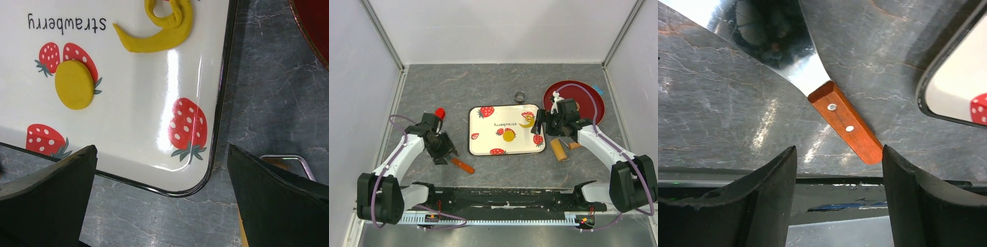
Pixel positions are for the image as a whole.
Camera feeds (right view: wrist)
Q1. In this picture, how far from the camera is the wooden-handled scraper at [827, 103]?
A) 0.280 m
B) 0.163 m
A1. B

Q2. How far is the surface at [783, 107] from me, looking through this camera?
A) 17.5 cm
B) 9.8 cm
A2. A

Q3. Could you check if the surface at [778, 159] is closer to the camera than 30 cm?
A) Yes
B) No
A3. A

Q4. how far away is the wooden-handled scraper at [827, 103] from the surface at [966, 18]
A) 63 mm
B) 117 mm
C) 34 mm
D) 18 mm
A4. B

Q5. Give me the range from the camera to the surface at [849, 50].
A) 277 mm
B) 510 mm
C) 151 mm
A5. C

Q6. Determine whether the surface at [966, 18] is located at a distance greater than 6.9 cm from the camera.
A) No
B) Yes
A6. B

